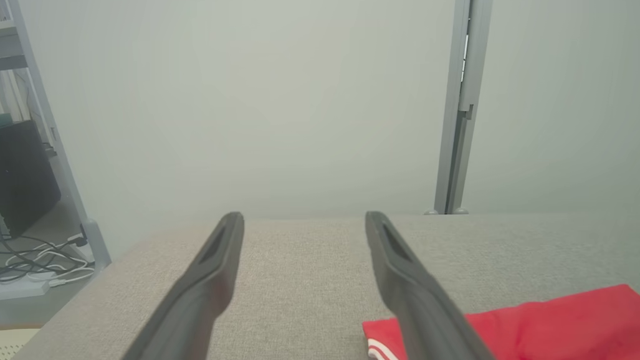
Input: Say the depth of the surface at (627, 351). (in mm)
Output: 201
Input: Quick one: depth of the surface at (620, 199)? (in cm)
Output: 74.8
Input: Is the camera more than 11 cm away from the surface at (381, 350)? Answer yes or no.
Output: Yes.
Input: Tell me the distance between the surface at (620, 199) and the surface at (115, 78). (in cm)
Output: 123.5
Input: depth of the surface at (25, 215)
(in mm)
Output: 1215
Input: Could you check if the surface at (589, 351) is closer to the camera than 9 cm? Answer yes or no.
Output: No.
